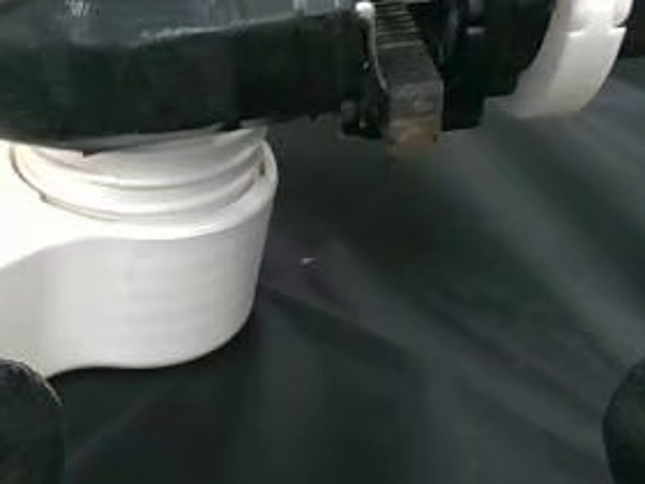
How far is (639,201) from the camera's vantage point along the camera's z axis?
33.5 cm

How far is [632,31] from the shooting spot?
17.1 centimetres

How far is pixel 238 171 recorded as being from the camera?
0.640ft

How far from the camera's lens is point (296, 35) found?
0.141 m

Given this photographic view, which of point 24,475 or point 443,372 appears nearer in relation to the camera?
point 24,475

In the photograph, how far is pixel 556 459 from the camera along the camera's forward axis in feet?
0.749

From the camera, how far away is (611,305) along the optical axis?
281 mm

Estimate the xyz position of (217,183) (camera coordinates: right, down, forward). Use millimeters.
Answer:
(-21, -12, 190)

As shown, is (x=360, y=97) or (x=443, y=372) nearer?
(x=360, y=97)

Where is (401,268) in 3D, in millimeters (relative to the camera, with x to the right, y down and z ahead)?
(23, 8, 276)

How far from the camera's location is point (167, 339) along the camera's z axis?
20.8cm

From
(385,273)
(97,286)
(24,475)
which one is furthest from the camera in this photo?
(385,273)

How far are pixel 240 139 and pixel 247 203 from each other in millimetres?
21

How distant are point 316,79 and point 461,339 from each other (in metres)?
0.128

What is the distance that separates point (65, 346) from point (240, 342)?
0.172 feet

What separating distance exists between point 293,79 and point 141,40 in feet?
0.078

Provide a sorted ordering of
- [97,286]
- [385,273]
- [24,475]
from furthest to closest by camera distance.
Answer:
1. [385,273]
2. [97,286]
3. [24,475]

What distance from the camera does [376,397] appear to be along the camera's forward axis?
235mm

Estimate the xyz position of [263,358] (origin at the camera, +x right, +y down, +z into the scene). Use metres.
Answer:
(-0.015, 0.029, 0.235)

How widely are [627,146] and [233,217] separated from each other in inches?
8.62

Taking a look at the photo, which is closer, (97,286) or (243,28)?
(243,28)

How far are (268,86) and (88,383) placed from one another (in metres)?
0.101

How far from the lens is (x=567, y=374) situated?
253mm
